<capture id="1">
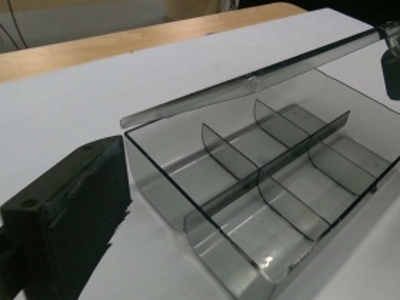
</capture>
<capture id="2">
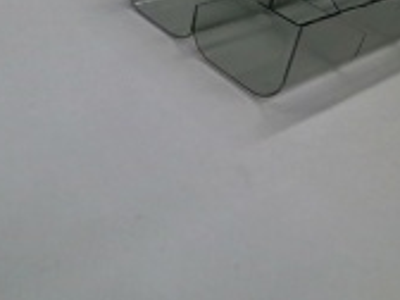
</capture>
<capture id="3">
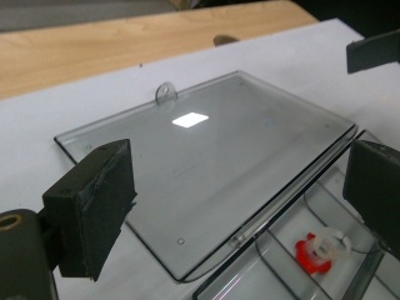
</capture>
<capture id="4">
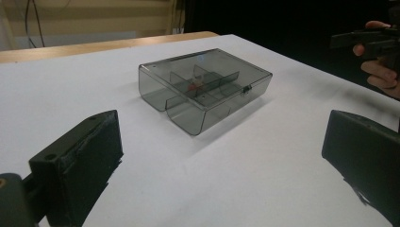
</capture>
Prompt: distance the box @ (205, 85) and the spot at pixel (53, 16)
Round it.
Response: Just about 140 centimeters.

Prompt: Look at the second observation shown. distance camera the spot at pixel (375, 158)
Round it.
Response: Around 23 centimeters.

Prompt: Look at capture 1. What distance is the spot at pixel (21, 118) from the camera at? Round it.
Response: Approximately 27 centimeters.

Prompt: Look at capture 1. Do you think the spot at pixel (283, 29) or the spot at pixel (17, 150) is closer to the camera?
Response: The nearer one is the spot at pixel (17, 150).

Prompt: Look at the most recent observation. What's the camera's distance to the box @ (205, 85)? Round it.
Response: About 32 centimeters from the camera.

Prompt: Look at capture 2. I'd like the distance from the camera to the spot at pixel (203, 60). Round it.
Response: I'd say 27 centimeters.

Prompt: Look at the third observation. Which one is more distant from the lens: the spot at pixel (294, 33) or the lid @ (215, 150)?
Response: I think the spot at pixel (294, 33).

